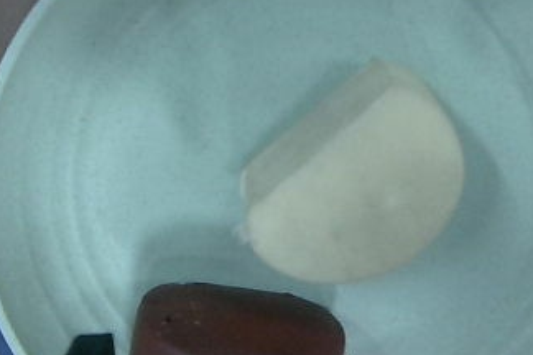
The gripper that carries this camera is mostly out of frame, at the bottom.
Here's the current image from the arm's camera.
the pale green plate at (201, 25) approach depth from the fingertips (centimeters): 6.5
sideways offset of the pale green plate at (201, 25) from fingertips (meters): 0.036 to the left
